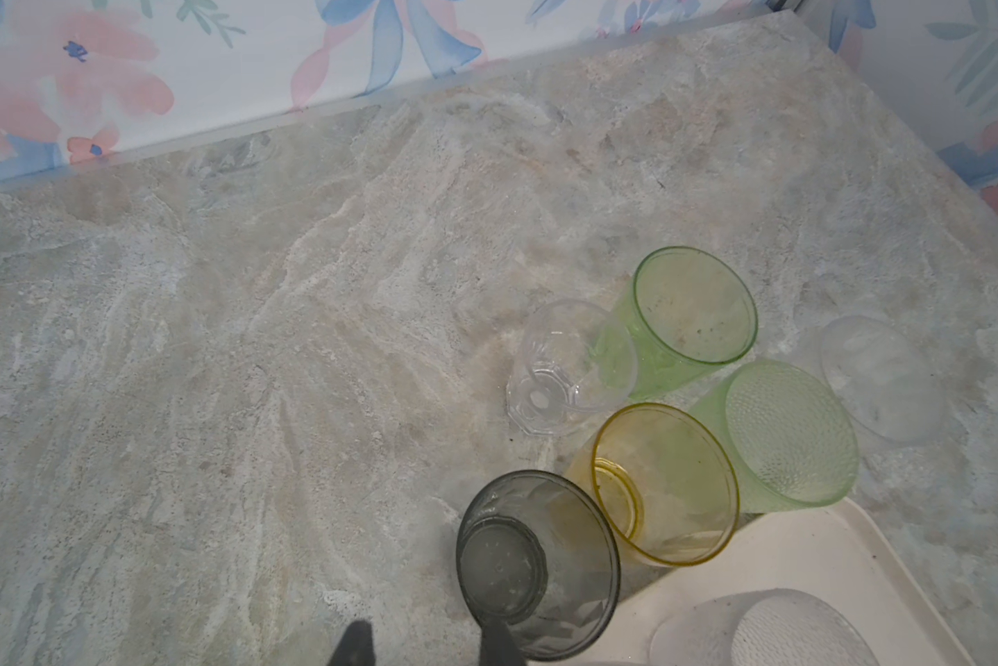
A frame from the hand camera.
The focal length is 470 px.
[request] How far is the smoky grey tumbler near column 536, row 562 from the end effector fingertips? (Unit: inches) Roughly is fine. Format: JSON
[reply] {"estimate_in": 8}
